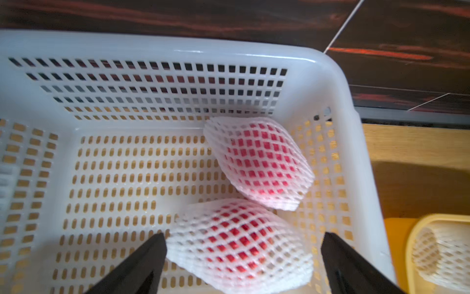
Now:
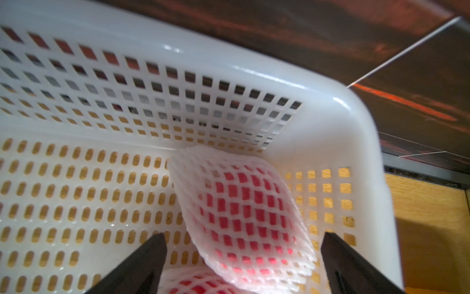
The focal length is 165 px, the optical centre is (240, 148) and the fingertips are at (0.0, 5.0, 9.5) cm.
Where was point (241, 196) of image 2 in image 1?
[254, 144]
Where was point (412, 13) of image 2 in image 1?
out of view
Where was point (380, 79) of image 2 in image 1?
[346, 39]
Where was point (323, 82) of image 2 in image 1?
[298, 51]
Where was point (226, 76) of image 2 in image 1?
[232, 61]
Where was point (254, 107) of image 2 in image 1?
[255, 80]
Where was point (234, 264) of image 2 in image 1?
[259, 188]
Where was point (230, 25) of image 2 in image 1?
[230, 29]
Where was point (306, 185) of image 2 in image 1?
[304, 132]
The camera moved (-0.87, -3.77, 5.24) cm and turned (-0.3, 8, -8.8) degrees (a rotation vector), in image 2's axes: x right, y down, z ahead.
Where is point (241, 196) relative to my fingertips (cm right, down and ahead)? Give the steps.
Same point in image 1: (254, 144)
Lens distortion: small
Without the rotation = (254, 144) rotated by (0.3, -8, 8.8) degrees = (232, 144)
Parallax in y = 144 - 196 = -52 px
Pixels from centre = 144 - 148 = -4 px
Depth = (focal length × move down - pixels from centre × move ahead) / parallax = (165 × (-3.77) - (-4) × 5.24) / (-52) = (-622.05 - (-20.96)) / (-52) = -601.09 / (-52) = 11.6 cm
Right of the camera ≈ 0.0 cm
Down from the camera ≈ 3.1 cm
From the fingertips = (right, down, depth) - fingertips = (0.0, 3.1, 11.6) - (0.0, 5.0, 9.5) = (0.0, -1.9, 2.1) cm
Would closing now pinch that exact spot? no
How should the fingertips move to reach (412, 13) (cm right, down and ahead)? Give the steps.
Same point in image 1: out of view, so can't triangulate
Depth by eye ≈ 7.7 cm
Right of the camera ≈ 8.1 cm
Down from the camera ≈ -5.9 cm
From the fingertips = (right, down, depth) - fingertips = (8.1, -5.9, 7.7) - (0.0, 5.0, 9.5) = (8.1, -10.9, -1.8) cm
Would closing now pinch that exact spot? no
